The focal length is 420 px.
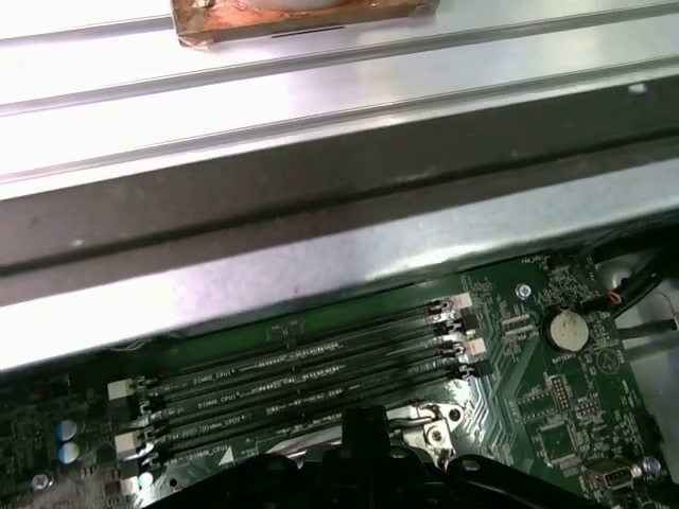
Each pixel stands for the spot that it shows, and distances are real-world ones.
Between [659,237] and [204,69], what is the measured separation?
281mm

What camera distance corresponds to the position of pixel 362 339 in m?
0.196

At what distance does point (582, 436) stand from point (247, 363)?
164 mm

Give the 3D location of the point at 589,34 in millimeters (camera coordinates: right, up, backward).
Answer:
(163, 147, -270)

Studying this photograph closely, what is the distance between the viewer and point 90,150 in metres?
0.219

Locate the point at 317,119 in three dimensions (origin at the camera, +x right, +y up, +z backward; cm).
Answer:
(-1.2, 8.1, -24.0)

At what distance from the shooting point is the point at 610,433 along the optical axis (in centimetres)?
20.2

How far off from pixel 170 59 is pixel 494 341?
23.3cm

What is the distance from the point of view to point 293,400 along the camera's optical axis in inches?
7.41

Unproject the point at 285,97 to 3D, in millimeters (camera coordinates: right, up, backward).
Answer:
(-30, 94, -241)

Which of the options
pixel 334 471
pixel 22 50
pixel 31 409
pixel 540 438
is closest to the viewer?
pixel 334 471

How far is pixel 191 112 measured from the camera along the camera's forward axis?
0.762 feet

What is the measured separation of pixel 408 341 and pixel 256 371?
0.072 metres

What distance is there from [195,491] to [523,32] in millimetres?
304

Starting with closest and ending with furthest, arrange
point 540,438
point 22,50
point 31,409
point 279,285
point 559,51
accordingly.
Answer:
point 279,285, point 31,409, point 540,438, point 22,50, point 559,51

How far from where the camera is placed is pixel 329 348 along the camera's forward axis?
194 mm

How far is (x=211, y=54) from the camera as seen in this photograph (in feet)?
0.789

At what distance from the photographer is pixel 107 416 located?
0.179 meters

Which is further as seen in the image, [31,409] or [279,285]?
[31,409]

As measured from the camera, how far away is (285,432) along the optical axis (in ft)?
0.608

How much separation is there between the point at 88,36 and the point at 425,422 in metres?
0.273

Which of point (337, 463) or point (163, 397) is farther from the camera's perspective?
point (163, 397)
